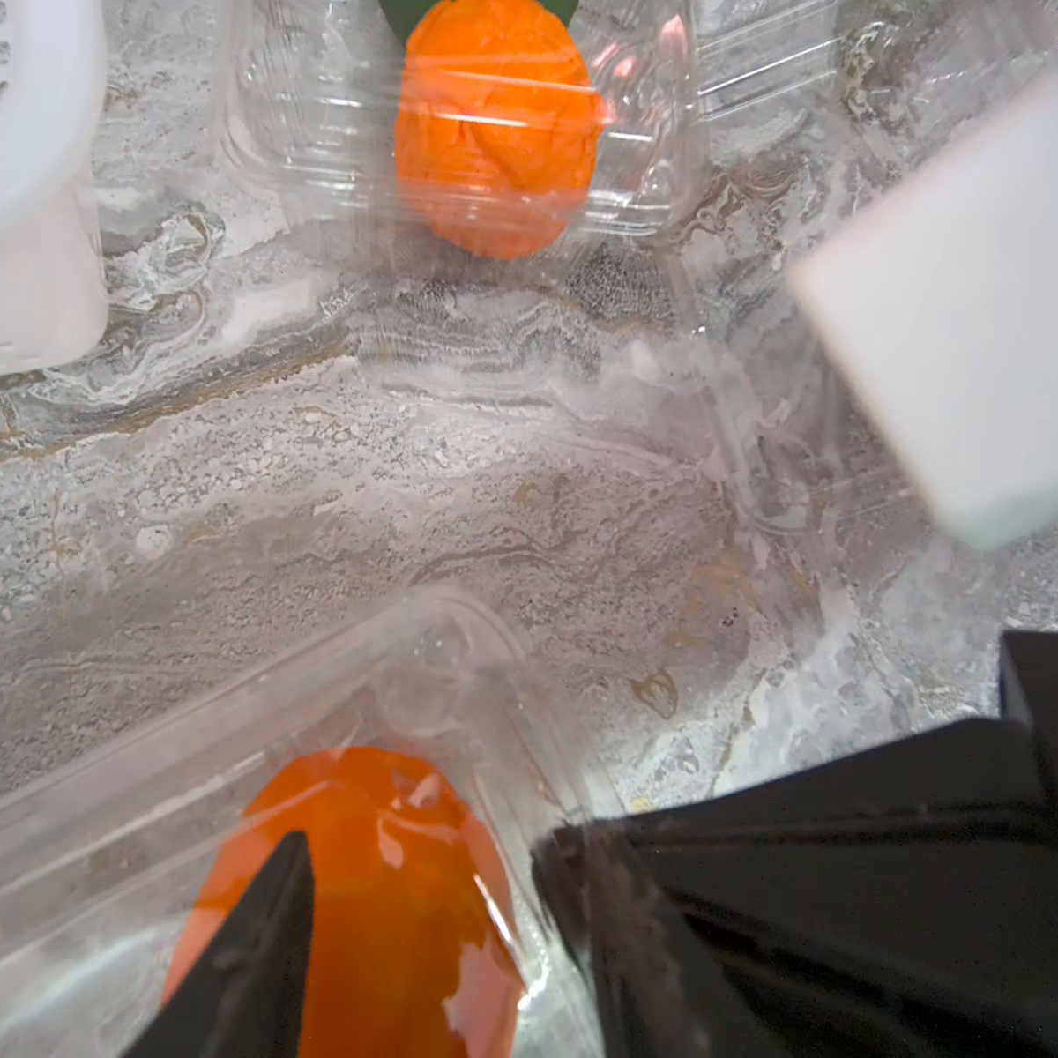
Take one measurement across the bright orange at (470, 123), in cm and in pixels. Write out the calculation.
Real size ~ 5.9 cm
Endpoints: (398, 114), (598, 139)
Size in the image = sqrt((598 - 398)**2 + (139 - 114)**2) = 202 px
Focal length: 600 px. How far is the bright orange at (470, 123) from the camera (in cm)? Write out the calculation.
Distance = focal length * real size / size in the image = 600 * 5.9 / 202 = 17.5 cm
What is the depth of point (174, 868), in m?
0.168
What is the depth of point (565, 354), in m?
0.215
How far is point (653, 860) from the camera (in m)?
0.097
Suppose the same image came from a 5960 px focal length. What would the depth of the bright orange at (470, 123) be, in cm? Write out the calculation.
Distance = focal length * real size / size in the image = 5960 * 5.9 / 202 = 174.1 cm
